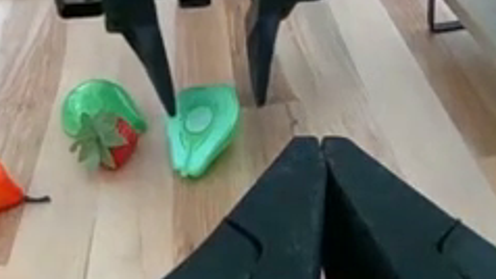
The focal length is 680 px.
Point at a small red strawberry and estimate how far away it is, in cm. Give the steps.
Pixel: (105, 138)
Endpoints: (78, 132), (134, 148)
Apparent size = √((134 - 78)² + (148 - 132)²) = 58 px
Real size ≈ 3.5 cm
Distance = focal length × real size / apparent size = 680 × 3.5 / 58 = 41.0 cm
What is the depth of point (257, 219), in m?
0.075
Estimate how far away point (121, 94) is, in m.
0.459
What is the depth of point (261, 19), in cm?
42.3
